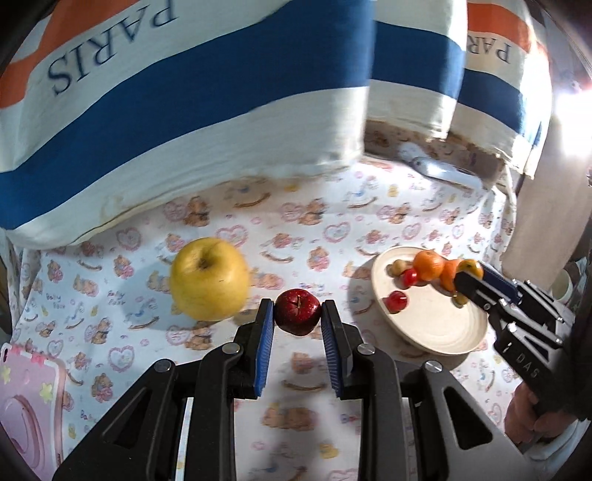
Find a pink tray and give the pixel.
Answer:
(26, 407)

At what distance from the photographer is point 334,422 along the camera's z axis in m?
0.154

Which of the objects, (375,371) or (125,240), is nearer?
(375,371)

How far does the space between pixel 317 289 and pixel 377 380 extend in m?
0.221

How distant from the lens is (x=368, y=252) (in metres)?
0.322

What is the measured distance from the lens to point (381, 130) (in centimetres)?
33.1

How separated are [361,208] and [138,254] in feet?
0.935

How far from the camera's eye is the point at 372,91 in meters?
0.166

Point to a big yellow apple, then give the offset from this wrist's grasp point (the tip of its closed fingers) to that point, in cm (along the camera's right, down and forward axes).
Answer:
(209, 278), offset (-7.4, -0.8, 5.7)

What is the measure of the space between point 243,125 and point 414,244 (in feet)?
1.058

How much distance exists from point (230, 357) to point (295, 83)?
0.424ft

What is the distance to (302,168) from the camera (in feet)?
0.395

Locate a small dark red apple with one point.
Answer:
(298, 311)

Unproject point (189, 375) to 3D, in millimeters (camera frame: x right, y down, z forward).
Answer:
(-38, 47, 67)

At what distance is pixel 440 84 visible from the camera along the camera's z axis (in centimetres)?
13.3

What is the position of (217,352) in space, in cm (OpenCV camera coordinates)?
(-2.9, 3.9, 7.4)

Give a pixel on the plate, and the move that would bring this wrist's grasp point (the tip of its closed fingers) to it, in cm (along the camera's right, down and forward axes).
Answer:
(437, 329), offset (18.1, 7.0, 10.3)

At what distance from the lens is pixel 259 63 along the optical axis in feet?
0.334

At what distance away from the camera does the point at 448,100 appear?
0.471 ft

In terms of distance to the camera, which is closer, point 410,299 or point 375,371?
point 375,371

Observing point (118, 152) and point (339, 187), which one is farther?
point (339, 187)
